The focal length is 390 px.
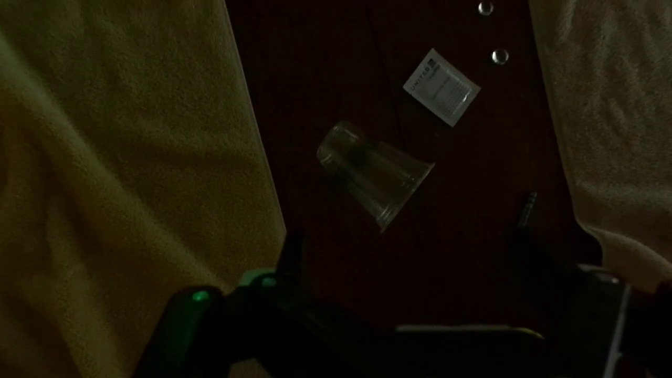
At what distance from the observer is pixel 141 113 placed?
428 millimetres

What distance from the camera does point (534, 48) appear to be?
489 mm

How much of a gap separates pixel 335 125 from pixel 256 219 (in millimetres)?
138

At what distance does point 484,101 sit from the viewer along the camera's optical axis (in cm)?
47.8

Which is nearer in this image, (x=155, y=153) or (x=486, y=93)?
(x=155, y=153)

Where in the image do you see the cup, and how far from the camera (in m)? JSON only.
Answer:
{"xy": [375, 175], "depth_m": 0.410}

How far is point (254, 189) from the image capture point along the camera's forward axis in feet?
1.44

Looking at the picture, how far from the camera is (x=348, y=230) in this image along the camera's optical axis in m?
0.45

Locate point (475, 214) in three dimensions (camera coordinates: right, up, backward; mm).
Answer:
(167, -27, -470)

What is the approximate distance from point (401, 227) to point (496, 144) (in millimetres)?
158

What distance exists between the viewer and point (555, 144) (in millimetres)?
483

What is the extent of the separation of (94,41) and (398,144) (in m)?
0.36

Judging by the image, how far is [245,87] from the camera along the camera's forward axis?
1.476ft

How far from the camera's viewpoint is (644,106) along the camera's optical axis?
494mm

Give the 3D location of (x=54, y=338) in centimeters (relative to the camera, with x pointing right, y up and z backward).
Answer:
(-28.7, -14.8, -38.9)

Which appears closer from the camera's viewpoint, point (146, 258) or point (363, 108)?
point (146, 258)

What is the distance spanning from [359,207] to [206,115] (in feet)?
0.68
